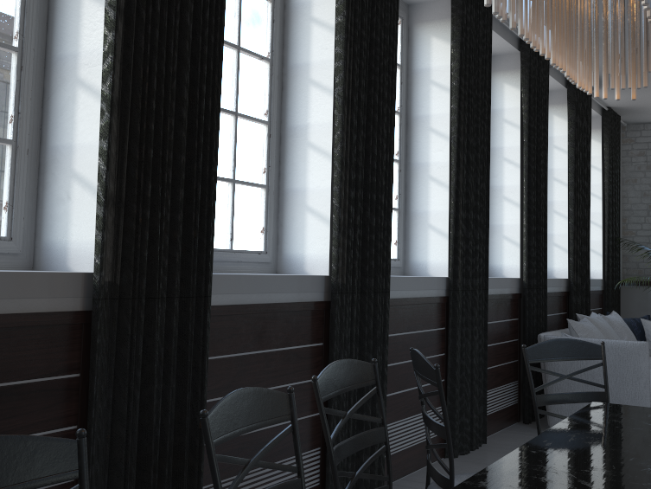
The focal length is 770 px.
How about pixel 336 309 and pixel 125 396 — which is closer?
pixel 125 396

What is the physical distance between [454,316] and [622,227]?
586 centimetres

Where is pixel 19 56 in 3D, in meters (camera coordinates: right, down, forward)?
(-1.13, -0.69, 2.82)

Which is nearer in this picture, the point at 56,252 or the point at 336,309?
the point at 56,252

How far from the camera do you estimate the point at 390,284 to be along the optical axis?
4576mm

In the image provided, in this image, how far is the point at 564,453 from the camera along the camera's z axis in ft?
7.83

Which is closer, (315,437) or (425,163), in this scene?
(315,437)

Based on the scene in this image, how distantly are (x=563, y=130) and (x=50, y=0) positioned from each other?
6189 millimetres

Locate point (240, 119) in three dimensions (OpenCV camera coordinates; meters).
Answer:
(-0.44, -0.65, 3.95)

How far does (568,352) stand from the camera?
11.6ft

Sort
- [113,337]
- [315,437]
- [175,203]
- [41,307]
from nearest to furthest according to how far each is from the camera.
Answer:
[41,307], [113,337], [175,203], [315,437]

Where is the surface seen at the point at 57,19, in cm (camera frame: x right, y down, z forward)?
(-102, -86, 289)

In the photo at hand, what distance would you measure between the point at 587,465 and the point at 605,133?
772cm

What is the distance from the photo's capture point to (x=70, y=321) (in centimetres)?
261

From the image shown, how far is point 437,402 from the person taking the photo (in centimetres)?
514

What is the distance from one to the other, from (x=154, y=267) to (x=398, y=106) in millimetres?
3040

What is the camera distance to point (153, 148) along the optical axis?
2845mm

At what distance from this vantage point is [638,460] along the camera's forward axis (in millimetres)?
2316

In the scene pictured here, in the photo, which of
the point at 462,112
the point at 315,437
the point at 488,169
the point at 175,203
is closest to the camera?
the point at 175,203

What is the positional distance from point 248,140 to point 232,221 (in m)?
0.45

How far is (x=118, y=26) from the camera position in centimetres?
270

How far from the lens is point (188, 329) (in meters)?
2.98

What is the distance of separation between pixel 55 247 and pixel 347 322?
5.51 ft
